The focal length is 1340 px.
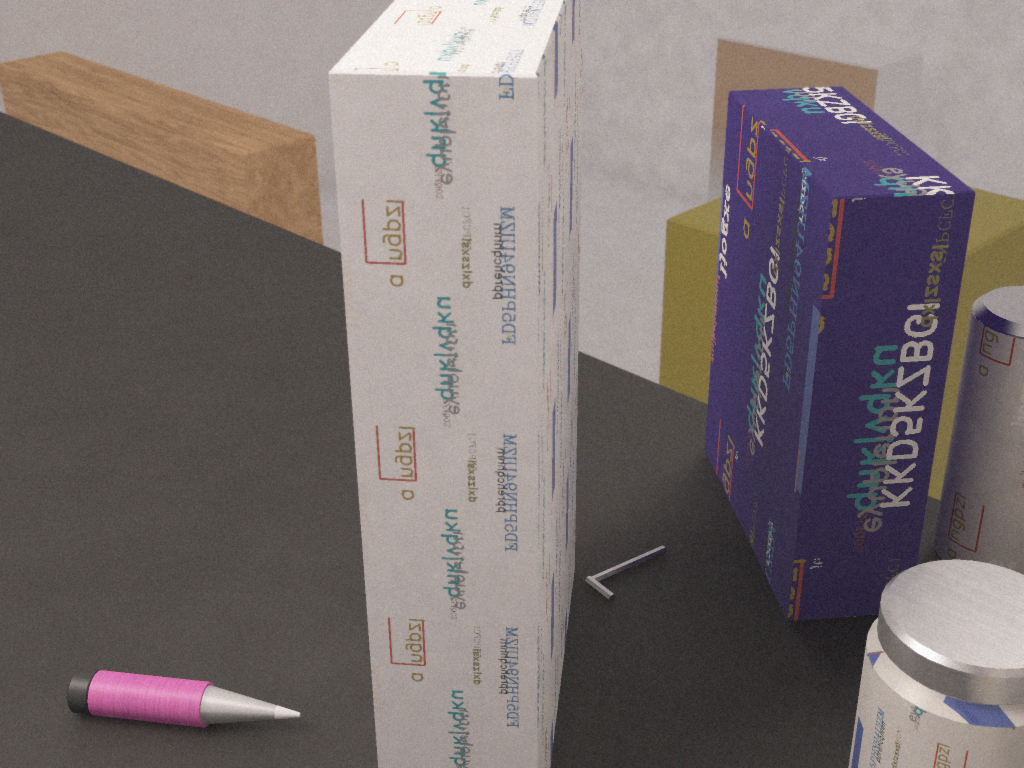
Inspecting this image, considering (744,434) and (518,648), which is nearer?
(518,648)

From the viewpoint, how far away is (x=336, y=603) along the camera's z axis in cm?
62.2

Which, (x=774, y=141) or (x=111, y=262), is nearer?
(x=774, y=141)

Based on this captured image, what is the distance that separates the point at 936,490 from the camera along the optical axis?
1.80m

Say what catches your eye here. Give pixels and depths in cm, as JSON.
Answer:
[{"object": "marker", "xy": [164, 700], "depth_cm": 54.1}, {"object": "box", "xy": [830, 341], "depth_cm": 54.2}]

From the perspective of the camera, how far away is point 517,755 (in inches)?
17.95

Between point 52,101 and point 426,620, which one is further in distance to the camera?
point 52,101

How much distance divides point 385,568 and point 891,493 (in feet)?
0.84

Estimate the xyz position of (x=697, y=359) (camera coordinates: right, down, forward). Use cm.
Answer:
(24.9, -3.3, 179.7)

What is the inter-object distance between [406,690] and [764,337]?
0.843 feet

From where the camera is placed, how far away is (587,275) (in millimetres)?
3217

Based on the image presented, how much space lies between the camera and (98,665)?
584 millimetres

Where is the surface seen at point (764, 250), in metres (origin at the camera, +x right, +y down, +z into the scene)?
(0.114, -0.060, 0.607)

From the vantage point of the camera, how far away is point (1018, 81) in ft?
9.52

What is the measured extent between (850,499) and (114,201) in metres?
0.74

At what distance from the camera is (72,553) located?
0.66m

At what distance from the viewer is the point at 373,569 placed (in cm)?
42.7

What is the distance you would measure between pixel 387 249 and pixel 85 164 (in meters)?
0.91
